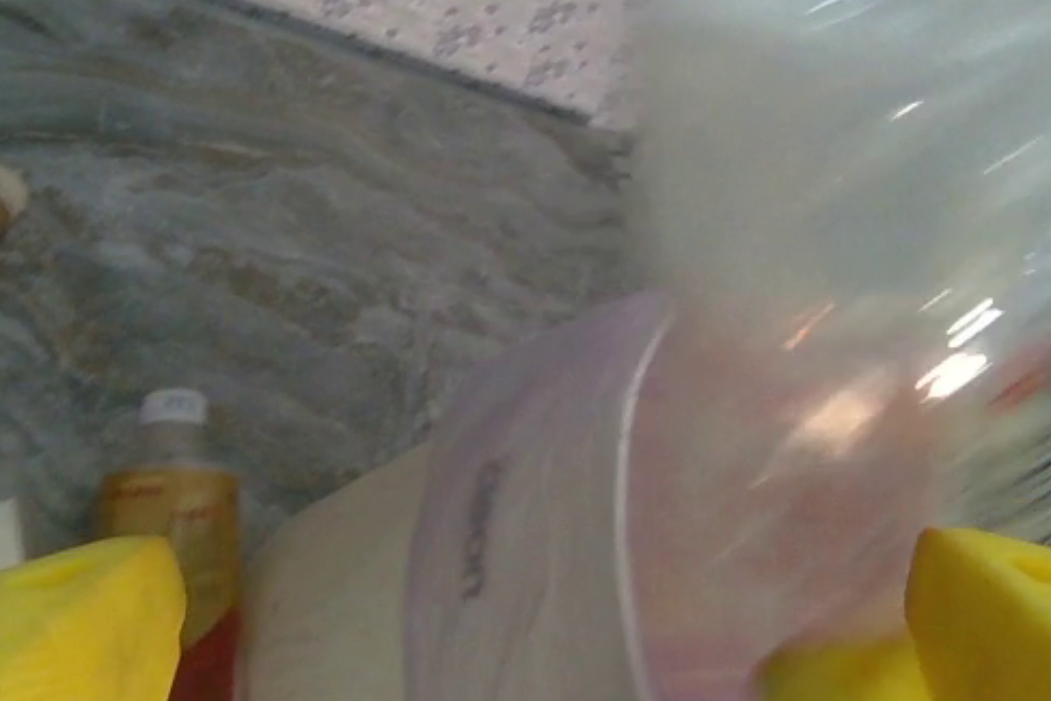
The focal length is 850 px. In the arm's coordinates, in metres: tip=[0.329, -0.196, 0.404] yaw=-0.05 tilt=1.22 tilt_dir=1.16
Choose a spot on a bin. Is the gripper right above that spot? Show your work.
Bin: pixel (475, 607)
Going straight down, the gripper lands: below the picture
Gap right in the picture ≈ 0.119 m
Gap up in the picture ≈ 0.045 m
Picture right, in the arm's axes = (cos(yaw), sin(yaw)) = (cos(-0.05), sin(-0.05)) = (0.999, -0.050)
Picture up, in the arm's axes = (-sin(yaw), cos(yaw)) = (0.050, 0.999)
Move = gap right × picture right + gap up × picture up = 0.119 × (0.999, -0.050) + 0.045 × (0.050, 0.999) = (0.121, 0.039) m
New position = tip + move = (0.329, -0.196) + (0.121, 0.039) = (0.450, -0.157) m
Distance to move = √(0.121² + 0.039²) = 0.127 m
Lined up (within 0.02 m)? 0.127 ≥ 0.02, so no
